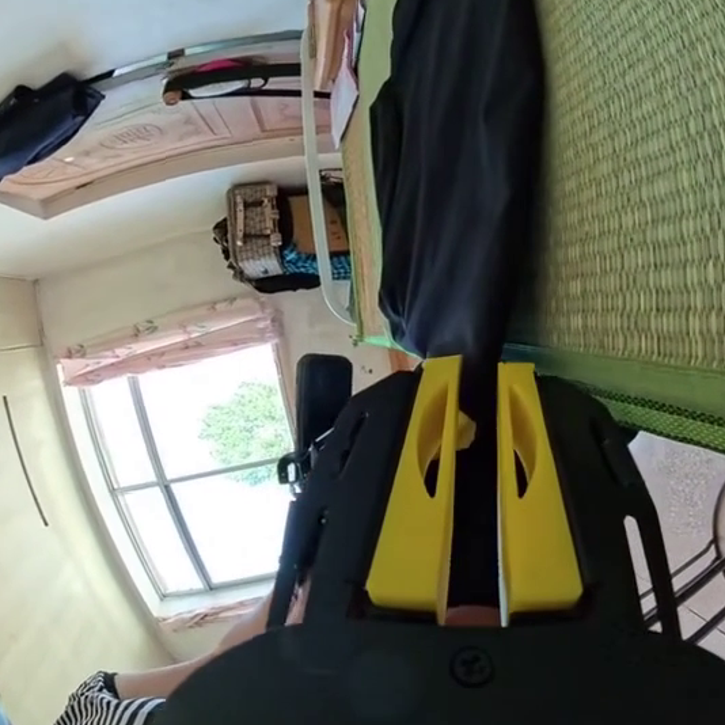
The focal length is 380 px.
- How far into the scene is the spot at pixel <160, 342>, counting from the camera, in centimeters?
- 348.1 cm.
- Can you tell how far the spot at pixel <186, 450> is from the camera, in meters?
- 3.888 m.
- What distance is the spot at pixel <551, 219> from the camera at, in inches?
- 7.1 in.
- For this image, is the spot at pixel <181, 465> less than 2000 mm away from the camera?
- Nope.
